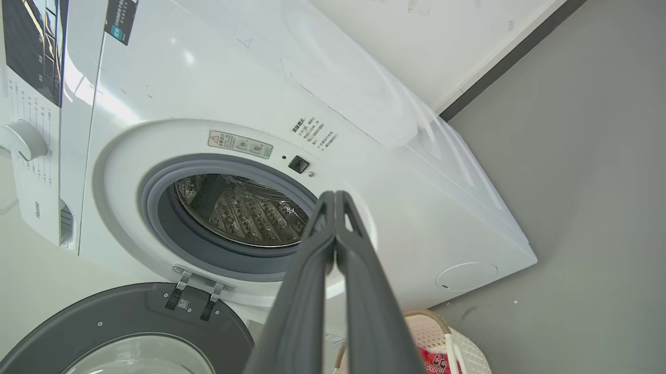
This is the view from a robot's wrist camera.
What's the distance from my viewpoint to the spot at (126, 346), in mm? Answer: 467 mm
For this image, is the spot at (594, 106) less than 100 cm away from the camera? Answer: yes
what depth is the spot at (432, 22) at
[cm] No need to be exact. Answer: 74 cm
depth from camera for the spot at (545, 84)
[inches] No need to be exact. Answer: 26 in
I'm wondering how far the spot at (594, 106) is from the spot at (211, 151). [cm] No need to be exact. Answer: 77 cm
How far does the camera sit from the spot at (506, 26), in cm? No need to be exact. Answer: 73 cm
